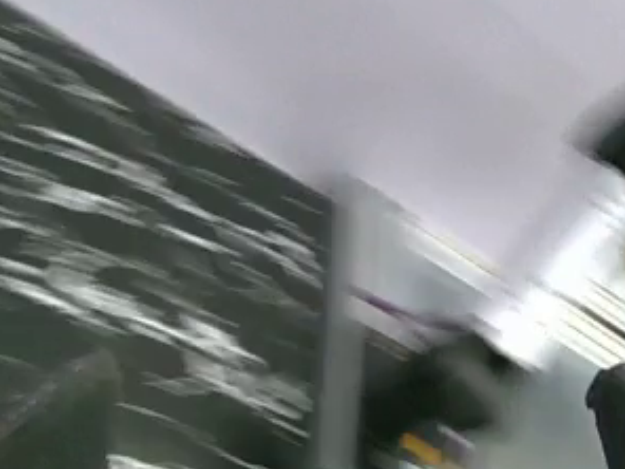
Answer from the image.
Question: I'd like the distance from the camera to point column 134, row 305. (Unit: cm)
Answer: 64.0 cm

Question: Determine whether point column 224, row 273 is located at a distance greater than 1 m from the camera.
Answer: no

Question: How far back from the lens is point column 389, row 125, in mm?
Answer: 894 mm

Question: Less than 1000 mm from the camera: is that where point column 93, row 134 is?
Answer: yes

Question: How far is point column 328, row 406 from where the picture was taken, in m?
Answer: 0.700 m

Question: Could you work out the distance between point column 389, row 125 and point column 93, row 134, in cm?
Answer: 32.3 cm

